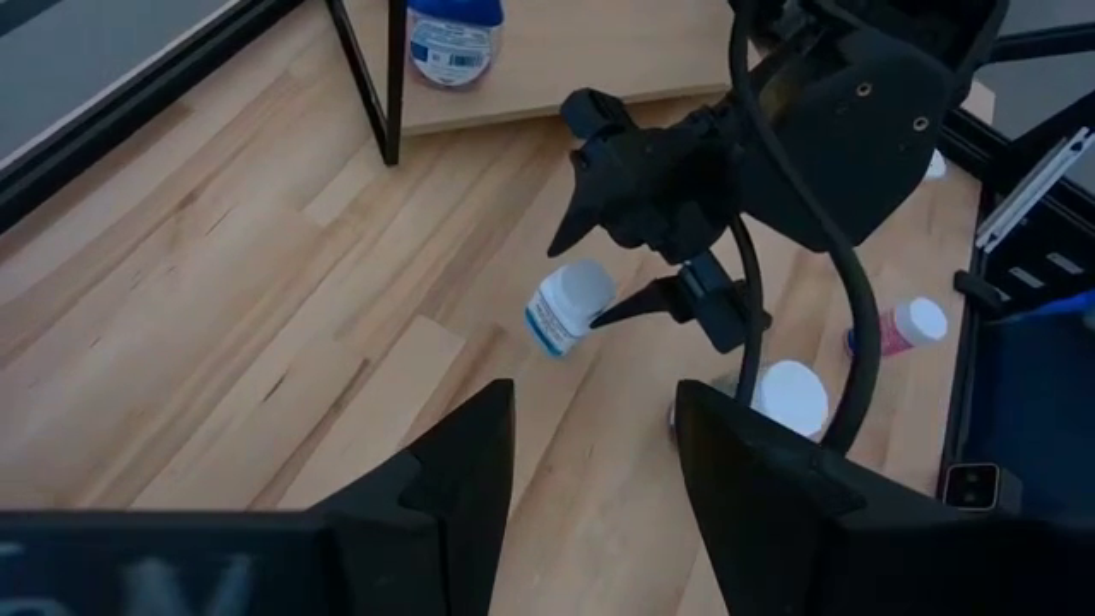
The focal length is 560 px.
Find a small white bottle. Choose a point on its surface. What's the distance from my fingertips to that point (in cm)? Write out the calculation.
Where the fingertips would meet: at (602, 409), depth ~ 11.0 cm
Small white bottle: at (575, 293), depth ~ 37.1 cm
Ahead = object depth - fingertip depth = 37.1 - 11.0 = 26.1 cm
Right of the fingertips ~ 0.6 cm
Down from the fingertips ~ -3.2 cm
Distance = sqrt(ahead**2 + right**2 + down**2) = sqrt(26.1**2 + 0.6**2 + (-3.2)**2) = 26.3 cm
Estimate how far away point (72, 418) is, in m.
0.333
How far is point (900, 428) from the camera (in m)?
0.512
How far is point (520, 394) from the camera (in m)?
0.420
